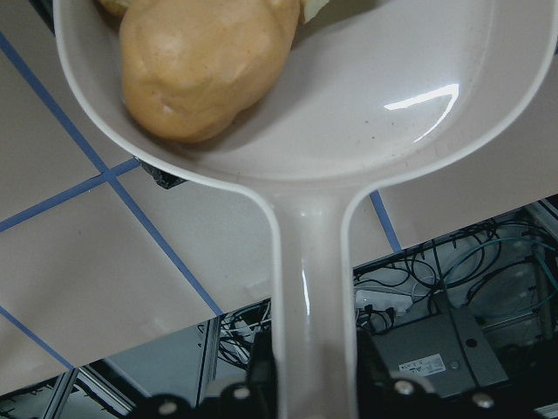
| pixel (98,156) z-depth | 39.8 cm |
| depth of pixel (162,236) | 45.6 cm |
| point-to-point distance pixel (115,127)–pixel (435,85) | 15.0 cm |
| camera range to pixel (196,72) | 17.6 cm |
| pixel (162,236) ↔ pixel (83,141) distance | 13.1 cm |
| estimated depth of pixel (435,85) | 19.8 cm |
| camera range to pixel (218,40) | 17.8 cm |
